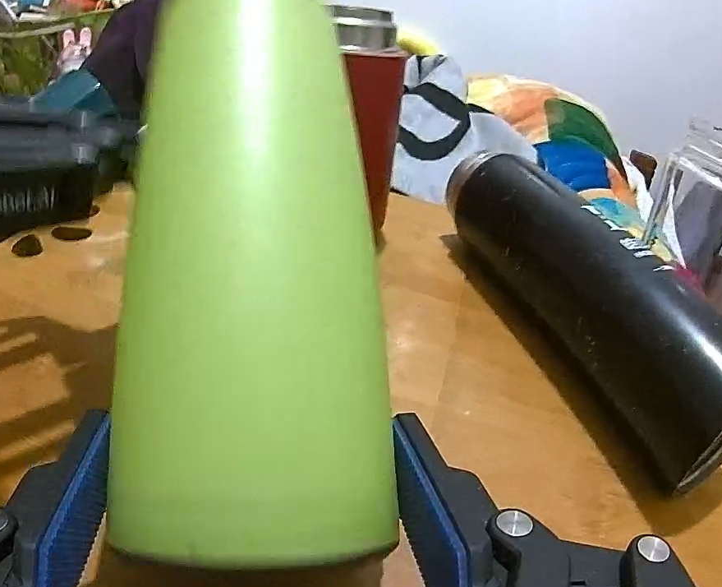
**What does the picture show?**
It shows a gripper grasping a green cylindrical object at a wooden table with other bottles and containers around it.

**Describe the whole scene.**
A gripper with blue-lined jaws holds a light green cylindrical object above a wooden table. A black bottle lies on its side to the right, with a red container behind the green object and a clear container at the right edge. Colourful fabric and a plain pale wall are in the background.

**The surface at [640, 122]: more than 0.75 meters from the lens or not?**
Yep

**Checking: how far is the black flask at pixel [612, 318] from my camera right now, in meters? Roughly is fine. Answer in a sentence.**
Measured from the camera, the black flask at pixel [612, 318] is 0.20 meters away.

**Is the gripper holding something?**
Yes, it is holding a green object.

